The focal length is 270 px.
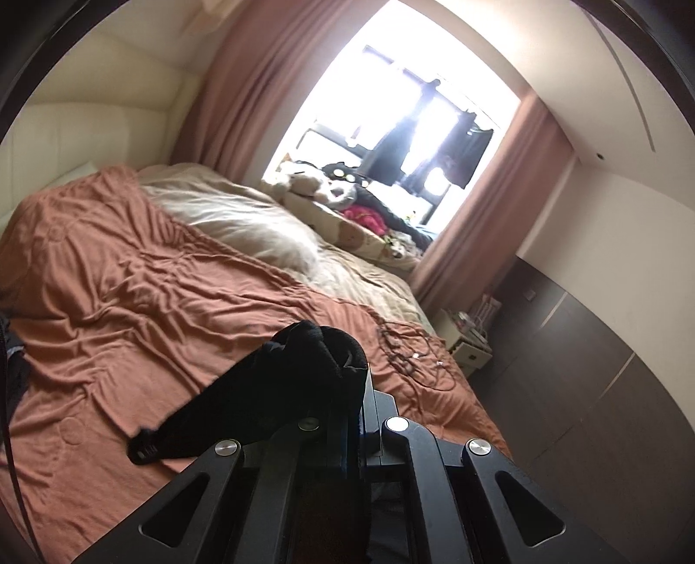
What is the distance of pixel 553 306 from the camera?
1475 mm

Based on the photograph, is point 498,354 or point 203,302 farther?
point 498,354

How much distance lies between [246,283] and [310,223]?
864 mm

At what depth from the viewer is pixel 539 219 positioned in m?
1.773

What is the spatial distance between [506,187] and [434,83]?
973 mm

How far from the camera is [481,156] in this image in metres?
1.690

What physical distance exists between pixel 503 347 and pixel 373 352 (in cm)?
139.3

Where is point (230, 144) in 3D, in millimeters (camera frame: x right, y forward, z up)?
(-655, 1186, 862)

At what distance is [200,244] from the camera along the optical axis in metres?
0.793

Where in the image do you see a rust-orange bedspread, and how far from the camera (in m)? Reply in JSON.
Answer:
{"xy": [131, 282], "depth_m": 0.482}

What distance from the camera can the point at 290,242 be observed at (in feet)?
3.470

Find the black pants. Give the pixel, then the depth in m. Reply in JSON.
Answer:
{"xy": [278, 389], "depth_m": 0.107}

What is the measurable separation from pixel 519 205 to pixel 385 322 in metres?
1.487

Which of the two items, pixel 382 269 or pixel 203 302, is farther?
pixel 382 269

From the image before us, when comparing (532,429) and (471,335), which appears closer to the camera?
(532,429)

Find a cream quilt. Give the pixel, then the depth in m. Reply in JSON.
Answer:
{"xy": [243, 224], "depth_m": 0.957}

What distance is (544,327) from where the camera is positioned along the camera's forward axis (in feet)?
4.895

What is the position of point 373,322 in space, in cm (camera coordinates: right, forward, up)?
(9.6, 102.5, -8.7)

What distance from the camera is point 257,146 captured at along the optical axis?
1.294 m

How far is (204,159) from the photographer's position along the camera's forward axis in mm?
1192
